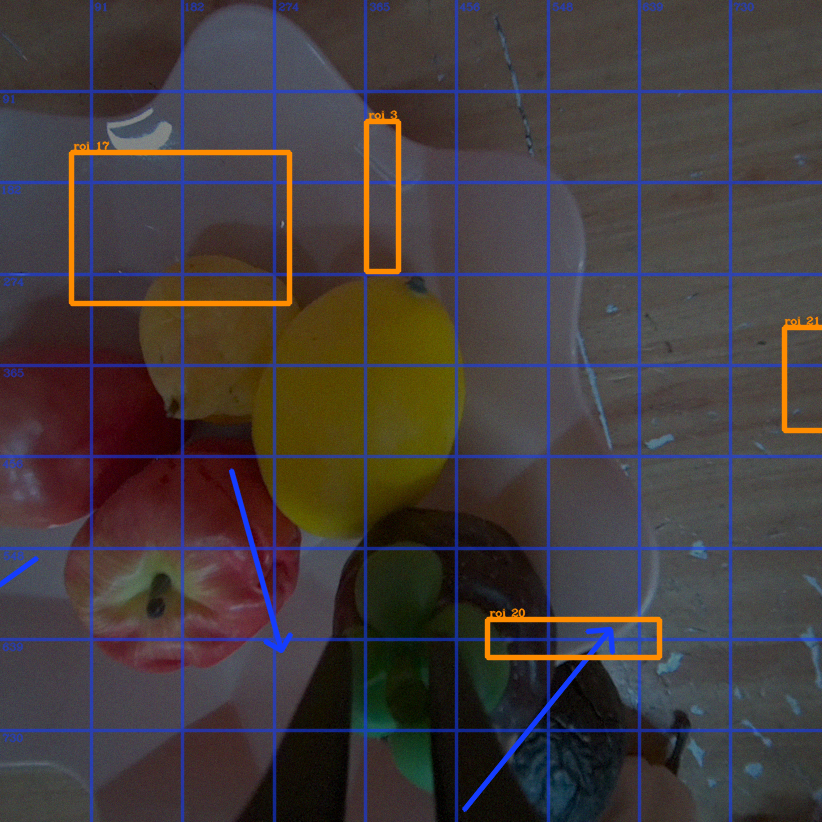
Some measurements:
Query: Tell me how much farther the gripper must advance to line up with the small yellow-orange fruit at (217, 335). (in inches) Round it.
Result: Approx. 3 inches.
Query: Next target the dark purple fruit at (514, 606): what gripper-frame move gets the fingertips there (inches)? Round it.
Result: Right: 1 inch, then up: 0 inches, then forward: 0 inches.
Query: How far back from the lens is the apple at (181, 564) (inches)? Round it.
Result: Approx. 5 inches.
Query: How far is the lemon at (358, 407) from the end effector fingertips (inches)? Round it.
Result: Approx. 2 inches.
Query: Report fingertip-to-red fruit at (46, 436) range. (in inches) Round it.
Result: Approx. 5 inches.
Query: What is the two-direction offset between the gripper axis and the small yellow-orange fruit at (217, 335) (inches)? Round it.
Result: Left: 2 inches, then up: 2 inches.
